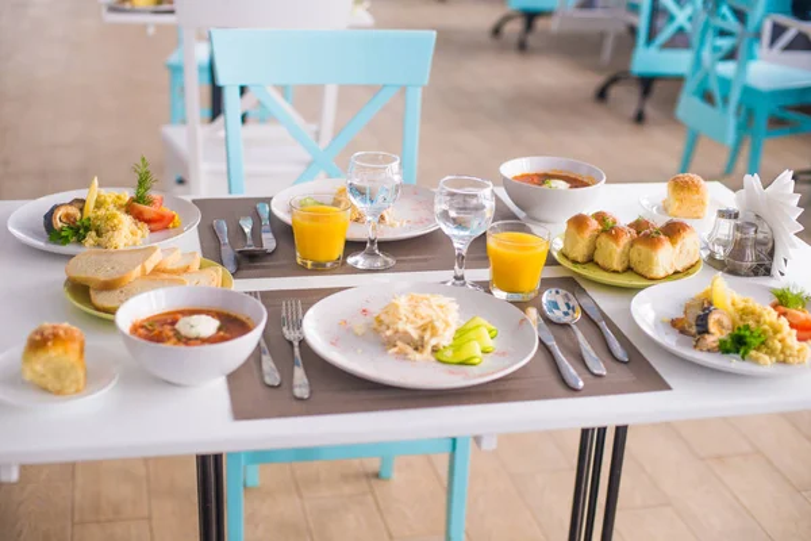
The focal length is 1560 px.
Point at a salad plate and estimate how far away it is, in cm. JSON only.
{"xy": [384, 367], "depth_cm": 159.8}
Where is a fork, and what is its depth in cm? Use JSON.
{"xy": [295, 340], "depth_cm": 166.0}
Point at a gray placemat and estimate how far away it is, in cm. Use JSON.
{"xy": [379, 395], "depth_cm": 156.2}
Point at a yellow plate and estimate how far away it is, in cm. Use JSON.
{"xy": [88, 307], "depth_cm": 167.7}
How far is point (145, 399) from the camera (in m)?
1.54
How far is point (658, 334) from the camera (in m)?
1.69
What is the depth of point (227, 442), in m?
1.49
